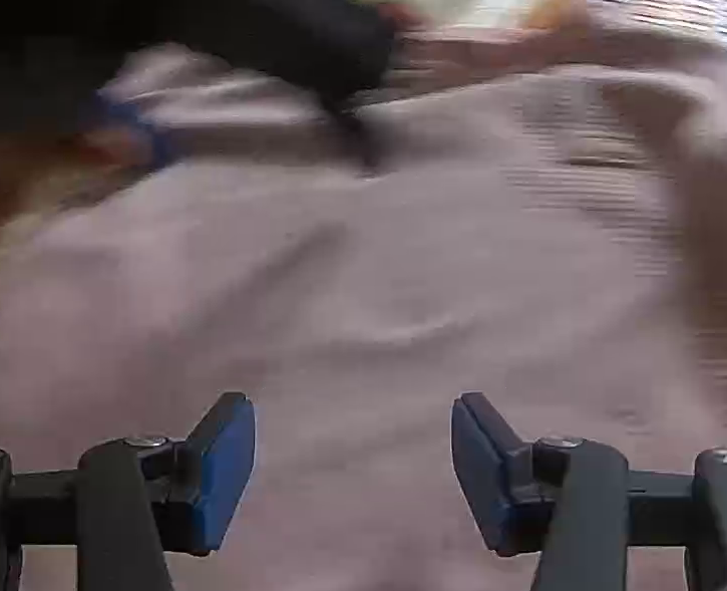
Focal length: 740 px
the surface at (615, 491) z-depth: 83 millimetres
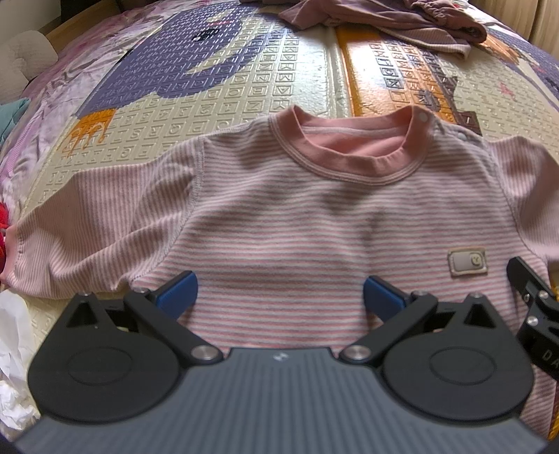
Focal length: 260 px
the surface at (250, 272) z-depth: 147 millimetres
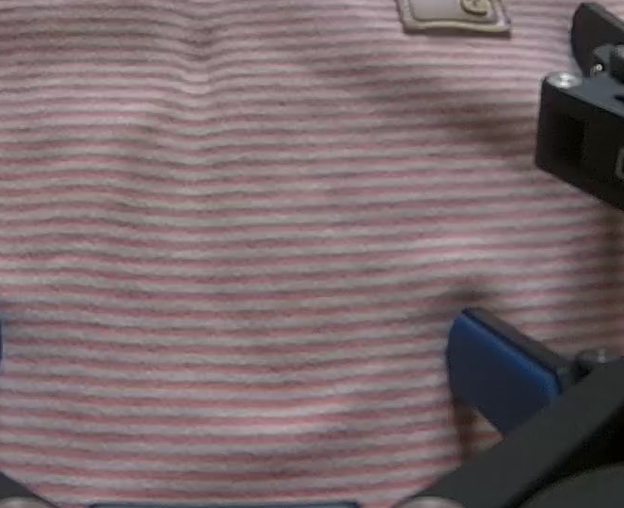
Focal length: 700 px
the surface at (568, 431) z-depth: 81 millimetres
